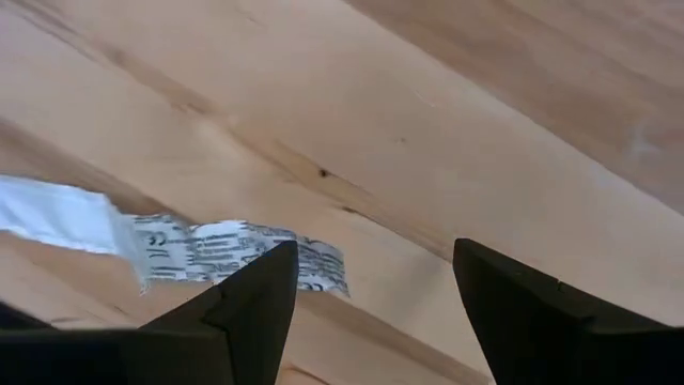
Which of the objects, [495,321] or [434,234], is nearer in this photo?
[495,321]

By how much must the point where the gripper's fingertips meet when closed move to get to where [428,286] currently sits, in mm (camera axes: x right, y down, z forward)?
(18, 15, 15)

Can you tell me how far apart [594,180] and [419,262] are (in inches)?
2.30

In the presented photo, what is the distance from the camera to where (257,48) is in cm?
9.8

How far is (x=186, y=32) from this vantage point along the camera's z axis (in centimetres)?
9.9

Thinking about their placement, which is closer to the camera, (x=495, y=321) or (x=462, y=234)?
(x=495, y=321)

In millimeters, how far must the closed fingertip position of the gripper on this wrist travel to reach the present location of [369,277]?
21

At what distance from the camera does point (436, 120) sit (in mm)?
100

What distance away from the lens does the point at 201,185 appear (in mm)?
120

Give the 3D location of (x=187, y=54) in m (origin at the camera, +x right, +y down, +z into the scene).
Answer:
(-0.047, -0.041, 0.101)

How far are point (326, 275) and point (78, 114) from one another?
0.101 m

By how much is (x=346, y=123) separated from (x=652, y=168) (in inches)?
3.44

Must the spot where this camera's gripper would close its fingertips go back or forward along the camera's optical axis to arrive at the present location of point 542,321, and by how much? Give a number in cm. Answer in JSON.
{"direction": "back", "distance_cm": 4.3}

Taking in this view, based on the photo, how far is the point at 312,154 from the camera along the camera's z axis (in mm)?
109

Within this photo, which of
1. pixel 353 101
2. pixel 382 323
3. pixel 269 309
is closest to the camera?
pixel 269 309

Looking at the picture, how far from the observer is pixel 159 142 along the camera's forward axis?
11.5 centimetres

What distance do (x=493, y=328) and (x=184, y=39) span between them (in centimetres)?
11.5

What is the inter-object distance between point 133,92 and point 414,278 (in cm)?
11.2

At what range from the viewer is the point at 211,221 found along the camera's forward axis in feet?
0.413

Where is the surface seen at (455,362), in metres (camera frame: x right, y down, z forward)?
(0.043, 0.068, 0.138)

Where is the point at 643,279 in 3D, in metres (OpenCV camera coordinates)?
(0.096, 0.029, 0.111)

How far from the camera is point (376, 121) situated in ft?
0.335

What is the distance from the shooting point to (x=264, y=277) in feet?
0.253

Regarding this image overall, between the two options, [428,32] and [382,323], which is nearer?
[428,32]

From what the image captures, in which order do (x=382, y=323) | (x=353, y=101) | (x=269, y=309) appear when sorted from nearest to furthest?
(x=269, y=309), (x=353, y=101), (x=382, y=323)

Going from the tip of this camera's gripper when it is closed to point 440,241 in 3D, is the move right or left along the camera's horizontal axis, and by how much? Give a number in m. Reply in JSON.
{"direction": "right", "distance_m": 0.020}

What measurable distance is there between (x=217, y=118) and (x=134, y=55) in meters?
0.030
